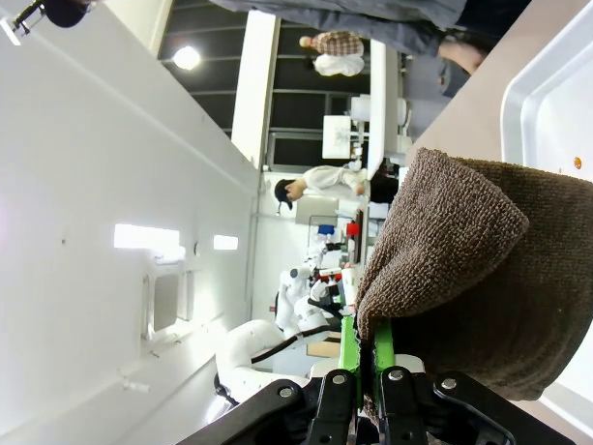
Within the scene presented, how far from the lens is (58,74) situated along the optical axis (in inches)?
64.78

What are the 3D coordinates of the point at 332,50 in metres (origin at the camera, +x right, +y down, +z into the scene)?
(0.564, -2.730, 5.155)

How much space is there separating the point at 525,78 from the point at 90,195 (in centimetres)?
239.3

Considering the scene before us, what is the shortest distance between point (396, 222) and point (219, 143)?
462.9cm

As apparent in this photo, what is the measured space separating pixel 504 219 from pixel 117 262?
2.719 m

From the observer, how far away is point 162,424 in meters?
2.840

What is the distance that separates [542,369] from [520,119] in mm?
366

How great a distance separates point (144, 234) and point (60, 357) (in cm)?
131.1

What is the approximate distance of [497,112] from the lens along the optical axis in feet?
1.479

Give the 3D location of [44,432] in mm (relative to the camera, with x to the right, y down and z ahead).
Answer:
(-1478, 1207, 1401)

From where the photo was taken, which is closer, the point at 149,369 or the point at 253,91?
the point at 149,369

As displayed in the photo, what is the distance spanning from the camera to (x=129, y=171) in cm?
253.5

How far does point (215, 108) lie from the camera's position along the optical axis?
576.7 cm

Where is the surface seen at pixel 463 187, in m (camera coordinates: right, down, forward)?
(0.055, -0.012, 0.108)

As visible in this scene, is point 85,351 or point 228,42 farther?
point 228,42

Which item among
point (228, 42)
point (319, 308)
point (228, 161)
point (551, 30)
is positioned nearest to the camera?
point (551, 30)

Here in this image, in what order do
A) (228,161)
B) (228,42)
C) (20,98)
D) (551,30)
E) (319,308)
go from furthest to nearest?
1. (228,42)
2. (228,161)
3. (20,98)
4. (319,308)
5. (551,30)

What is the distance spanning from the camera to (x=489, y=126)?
1.603ft

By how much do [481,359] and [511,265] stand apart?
4.4 cm

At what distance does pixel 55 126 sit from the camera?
5.558 ft

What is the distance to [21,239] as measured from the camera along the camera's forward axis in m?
1.469

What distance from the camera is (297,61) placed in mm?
6143
